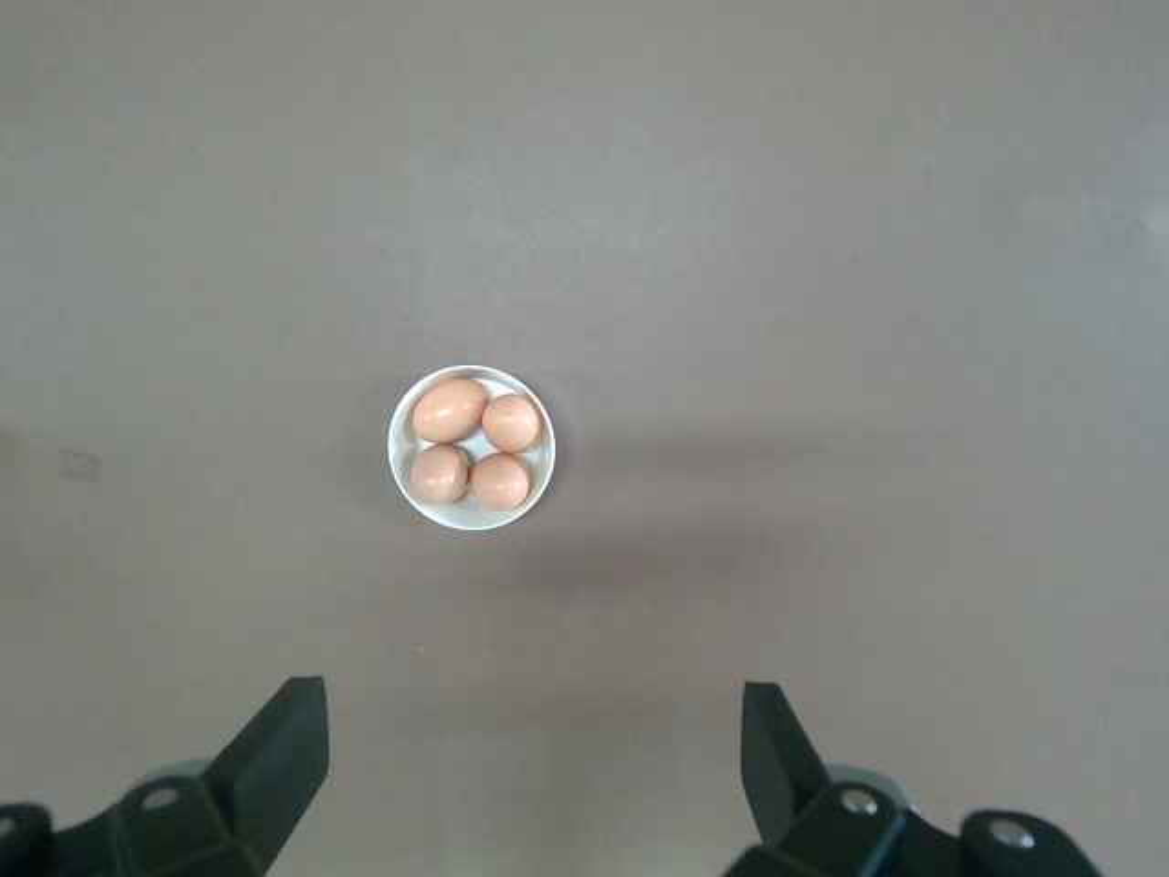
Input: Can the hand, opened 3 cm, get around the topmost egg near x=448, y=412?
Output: No
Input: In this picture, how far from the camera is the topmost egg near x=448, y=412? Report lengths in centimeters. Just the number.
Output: 50.5
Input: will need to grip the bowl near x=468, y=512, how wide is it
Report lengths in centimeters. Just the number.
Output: 12.0
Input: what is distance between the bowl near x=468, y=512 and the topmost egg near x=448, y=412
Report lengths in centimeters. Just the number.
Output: 7.5
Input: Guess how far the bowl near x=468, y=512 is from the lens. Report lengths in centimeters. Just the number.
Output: 51.8
